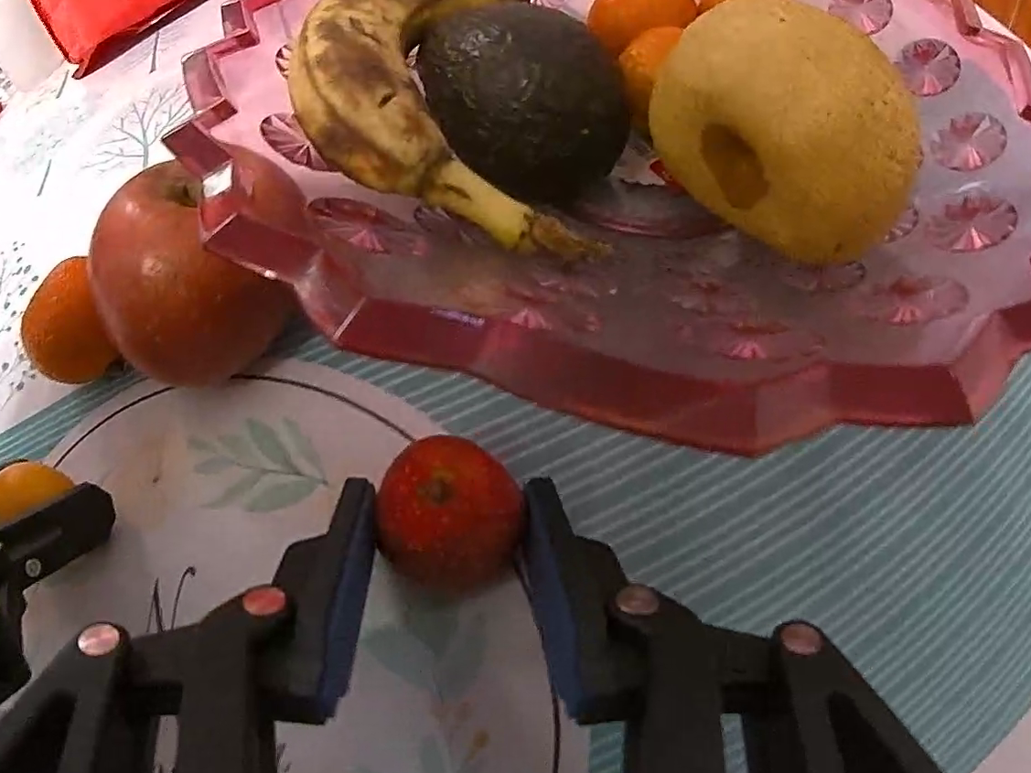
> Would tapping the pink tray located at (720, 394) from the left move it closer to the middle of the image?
no
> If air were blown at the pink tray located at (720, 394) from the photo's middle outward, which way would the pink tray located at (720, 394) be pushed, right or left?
right
